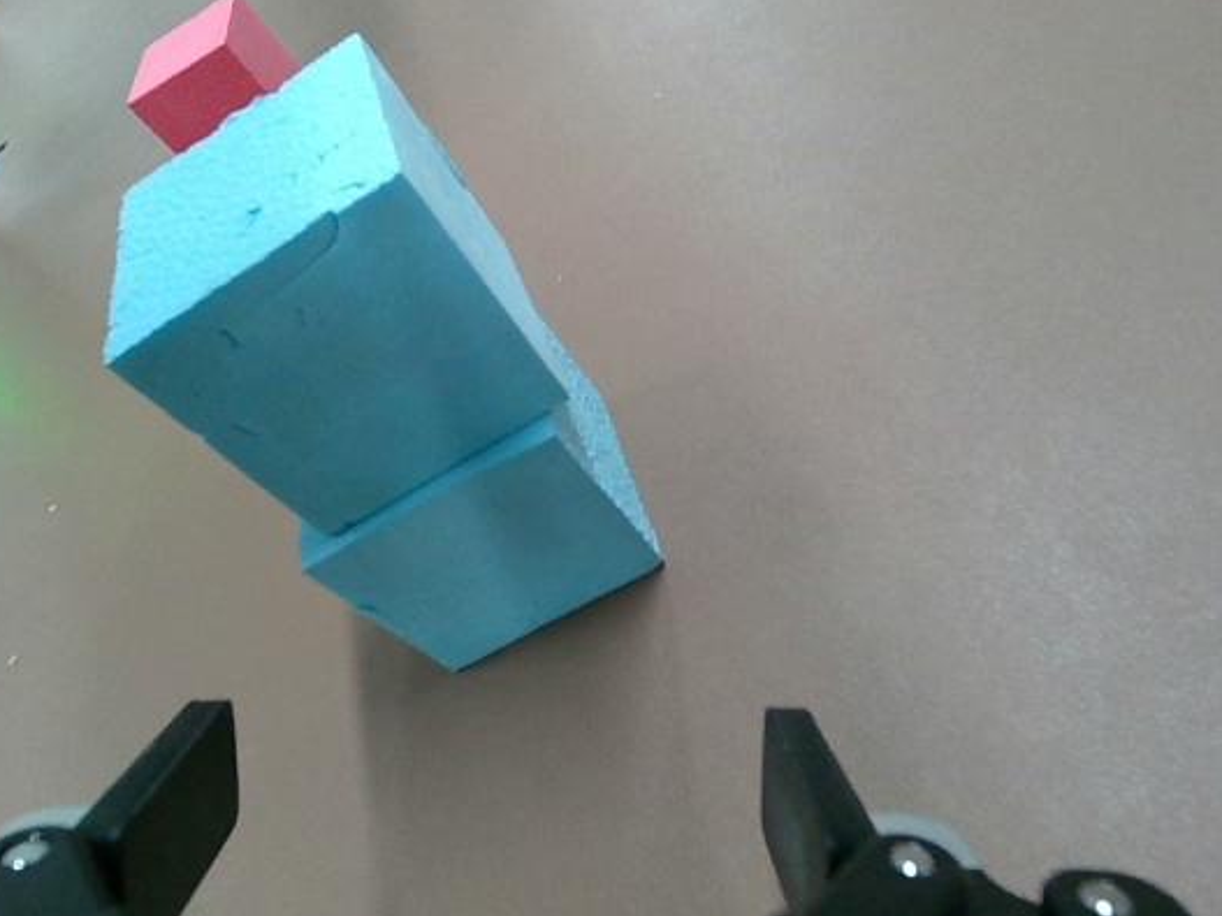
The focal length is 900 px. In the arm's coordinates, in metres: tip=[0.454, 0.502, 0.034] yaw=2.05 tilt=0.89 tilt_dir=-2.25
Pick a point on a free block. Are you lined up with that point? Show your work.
Free block: pixel (219, 59)
Where the gripper would land, going straight down: (610, 788)
Error right in the picture: about -0.161 m
Error up in the picture: about 0.335 m
Picture right, in the arm's axes = (cos(yaw), sin(yaw)) = (cos(2.05), sin(2.05)) = (-0.461, 0.887)
Picture up, in the arm's axes = (-sin(yaw), cos(yaw)) = (-0.887, -0.461)
Move = error right * picture right + error up * picture up = -0.161 * (-0.461, 0.887) + 0.335 * (-0.887, -0.461) = (-0.223, -0.297) m
New position = tip + move = (0.454, 0.502) + (-0.223, -0.297) = (0.231, 0.205) m
Distance to move = sqrt((-0.223)^2 + (-0.297)^2) = 0.371 m
Lined up (within 0.02 m)? 0.371 >= 0.02, so no
